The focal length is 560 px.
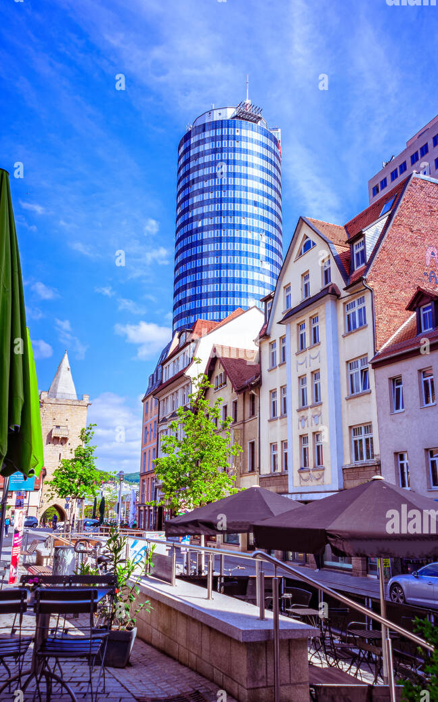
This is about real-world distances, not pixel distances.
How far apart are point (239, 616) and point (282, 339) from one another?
29.1m

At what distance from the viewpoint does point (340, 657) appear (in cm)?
903

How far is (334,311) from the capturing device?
29444 mm

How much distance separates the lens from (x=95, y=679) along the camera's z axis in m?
6.48

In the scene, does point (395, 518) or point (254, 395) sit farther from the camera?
point (254, 395)

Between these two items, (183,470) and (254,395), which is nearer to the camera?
(183,470)

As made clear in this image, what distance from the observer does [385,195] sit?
3435cm

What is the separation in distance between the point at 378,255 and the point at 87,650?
83.5 ft

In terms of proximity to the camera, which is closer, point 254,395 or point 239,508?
point 239,508

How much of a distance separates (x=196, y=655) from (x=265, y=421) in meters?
28.4

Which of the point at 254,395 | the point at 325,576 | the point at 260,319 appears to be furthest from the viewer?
the point at 260,319

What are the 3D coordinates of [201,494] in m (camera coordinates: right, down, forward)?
(-0.81, 6.67, 25.82)

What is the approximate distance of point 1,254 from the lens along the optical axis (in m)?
5.57

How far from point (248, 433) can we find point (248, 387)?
3.15 m

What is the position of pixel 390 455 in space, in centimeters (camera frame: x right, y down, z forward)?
(750, 460, 2438)

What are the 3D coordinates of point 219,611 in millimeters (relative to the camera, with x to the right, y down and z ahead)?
(1, 3078, 6501)

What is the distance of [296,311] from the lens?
31.9 metres

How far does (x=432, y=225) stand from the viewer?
29.9 m

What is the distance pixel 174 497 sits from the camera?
26266 mm

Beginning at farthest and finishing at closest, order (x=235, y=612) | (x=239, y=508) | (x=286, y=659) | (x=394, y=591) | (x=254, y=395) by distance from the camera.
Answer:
(x=254, y=395)
(x=394, y=591)
(x=239, y=508)
(x=235, y=612)
(x=286, y=659)

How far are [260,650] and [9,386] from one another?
364 centimetres

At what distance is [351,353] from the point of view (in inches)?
1104

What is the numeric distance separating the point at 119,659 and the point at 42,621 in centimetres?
224
